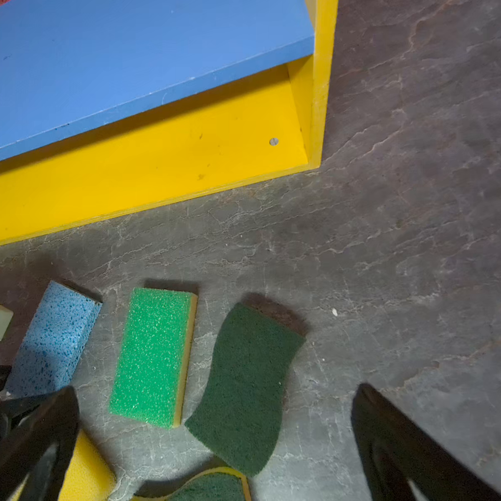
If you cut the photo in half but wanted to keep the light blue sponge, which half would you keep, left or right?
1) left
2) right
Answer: 1
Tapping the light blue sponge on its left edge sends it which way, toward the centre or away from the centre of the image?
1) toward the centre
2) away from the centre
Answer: 1
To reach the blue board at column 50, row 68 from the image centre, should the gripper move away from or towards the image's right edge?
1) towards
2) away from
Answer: 2
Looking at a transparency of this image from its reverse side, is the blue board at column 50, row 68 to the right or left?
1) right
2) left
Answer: 1
